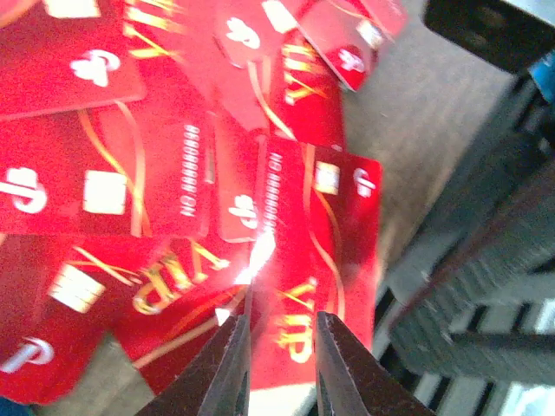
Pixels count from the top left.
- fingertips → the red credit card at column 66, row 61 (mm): 93
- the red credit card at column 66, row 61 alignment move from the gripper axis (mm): 56 to the left, then 70 up
